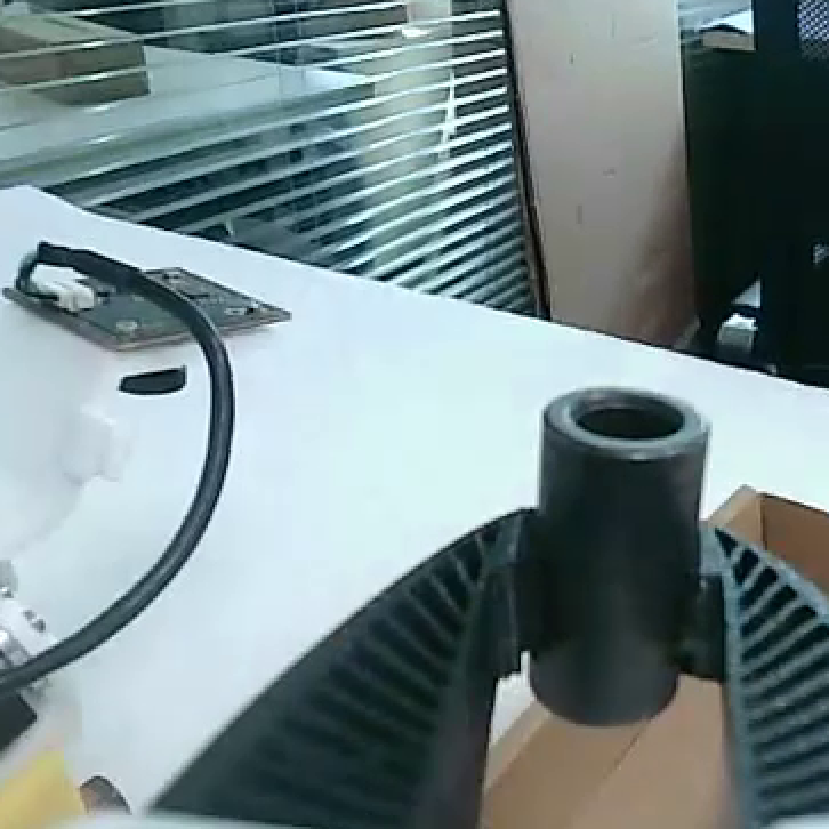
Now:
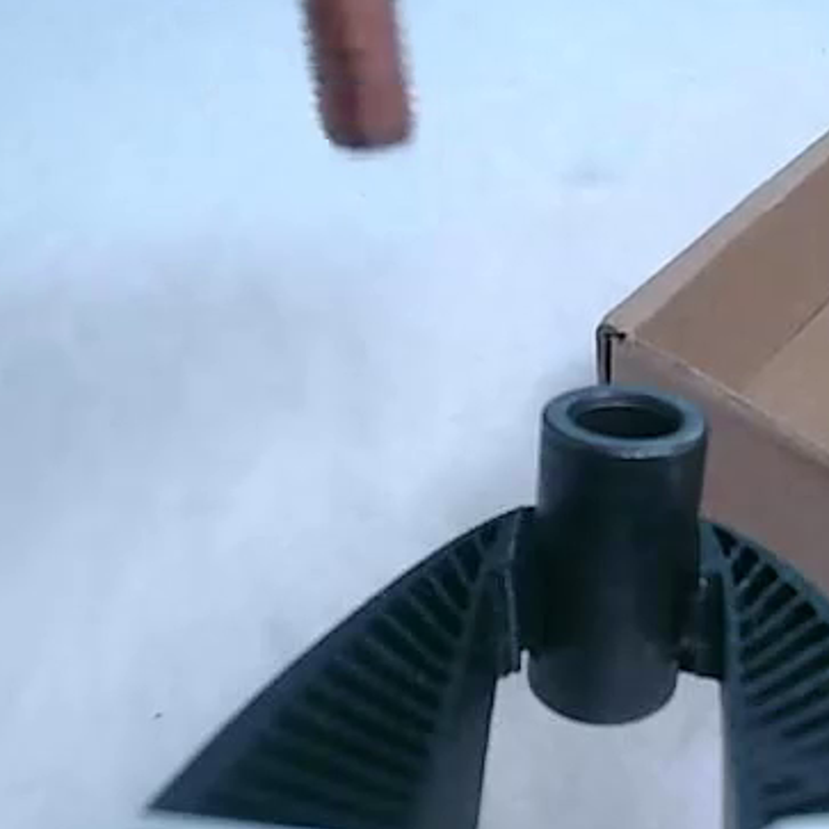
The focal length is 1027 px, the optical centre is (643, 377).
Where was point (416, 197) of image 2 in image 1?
[278, 623]
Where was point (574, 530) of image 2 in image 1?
on the gripper
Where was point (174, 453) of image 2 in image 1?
out of view
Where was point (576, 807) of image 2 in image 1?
out of view
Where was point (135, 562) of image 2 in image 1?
out of view
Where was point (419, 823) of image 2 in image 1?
on the gripper
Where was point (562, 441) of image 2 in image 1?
on the gripper
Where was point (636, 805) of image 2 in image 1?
out of view
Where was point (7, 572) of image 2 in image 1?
out of view
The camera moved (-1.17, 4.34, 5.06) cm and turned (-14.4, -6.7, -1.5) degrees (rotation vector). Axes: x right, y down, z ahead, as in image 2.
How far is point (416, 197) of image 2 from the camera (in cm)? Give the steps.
Same point in image 1: (278, 623)
Lens distortion: small
With the camera's turn undone = (278, 623) rotated by (14.4, 6.7, 1.5) degrees = (414, 349)
Shift in y = 349 - 197 = 152 px
Pixels from centre = 349 - 377 = -28 px
Depth = (focal length * move down - pixels from centre * move ahead) / shift = (1027 * 4.34 - (-28) * 5.06) / 152 = (4457.18 - (-141.68)) / 152 = 4598.86 / 152 = 30.3 cm
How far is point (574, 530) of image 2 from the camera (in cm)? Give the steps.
Same point in image 1: it moves with the camera, so can't triangulate
Estimated depth ≈ 11.7 cm
